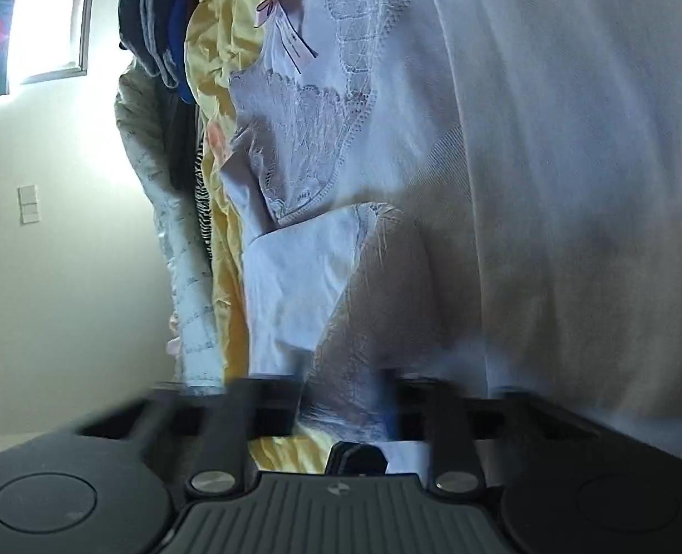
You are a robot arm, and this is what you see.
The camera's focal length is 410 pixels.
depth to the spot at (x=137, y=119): 83.4 cm.
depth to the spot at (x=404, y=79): 13.9 cm.
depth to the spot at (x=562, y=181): 9.2 cm.
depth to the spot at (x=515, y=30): 9.1 cm.
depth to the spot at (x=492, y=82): 10.5 cm.
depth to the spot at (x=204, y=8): 37.9 cm.
